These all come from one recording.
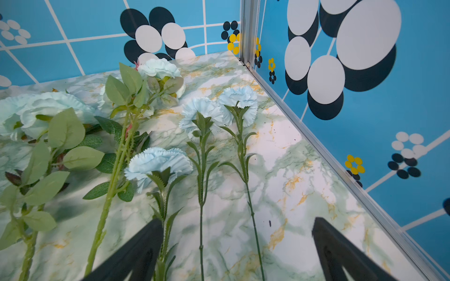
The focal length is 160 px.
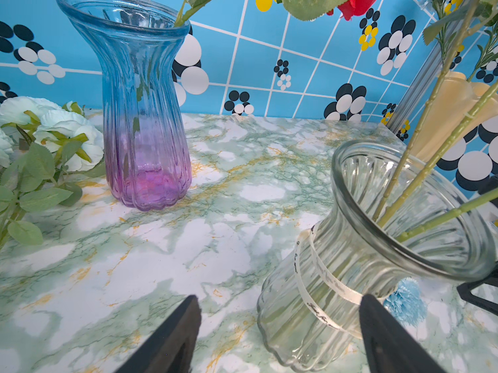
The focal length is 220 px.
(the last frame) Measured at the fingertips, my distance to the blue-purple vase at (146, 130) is 0.243 m.
